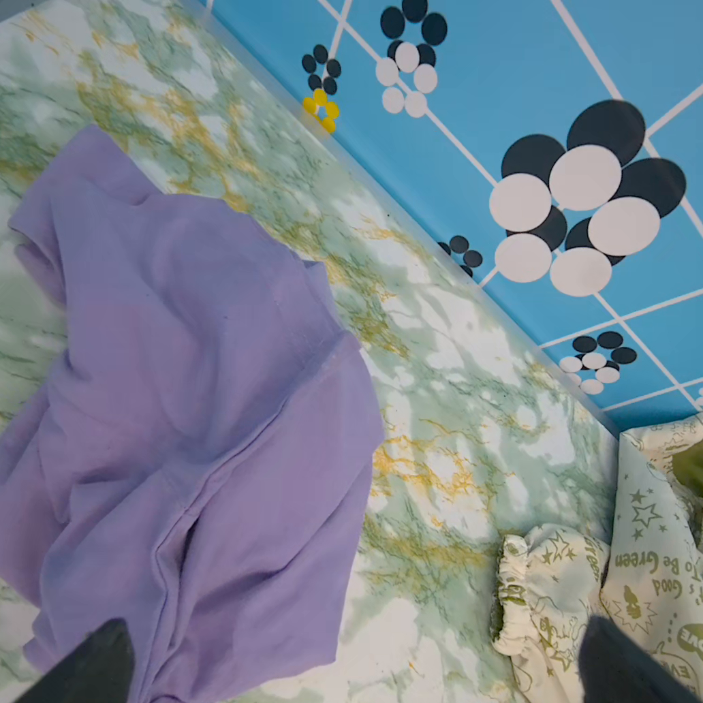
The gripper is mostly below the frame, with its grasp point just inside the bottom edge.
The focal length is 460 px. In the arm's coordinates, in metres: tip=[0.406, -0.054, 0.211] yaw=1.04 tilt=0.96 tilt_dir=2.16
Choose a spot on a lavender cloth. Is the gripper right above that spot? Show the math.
Lavender cloth: pixel (164, 503)
Where the gripper would land: (177, 606)
Offset right in the picture ≈ -0.011 m
Offset up in the picture ≈ 0.044 m
Picture right, in the arm's axes = (cos(yaw), sin(yaw)) = (cos(1.04), sin(1.04)) = (0.506, 0.862)
Picture up, in the arm's axes = (-sin(yaw), cos(yaw)) = (-0.862, 0.506)
Move = offset right × picture right + offset up × picture up = -0.011 × (0.506, 0.862) + 0.044 × (-0.862, 0.506) = (-0.043, 0.013) m
Goal = tip + move = (0.406, -0.054) + (-0.043, 0.013) = (0.363, -0.041) m
Length of the move = √((-0.043)² + 0.013²) = 0.045 m
Lined up (within 0.02 m)? 0.045 ≥ 0.02, so no
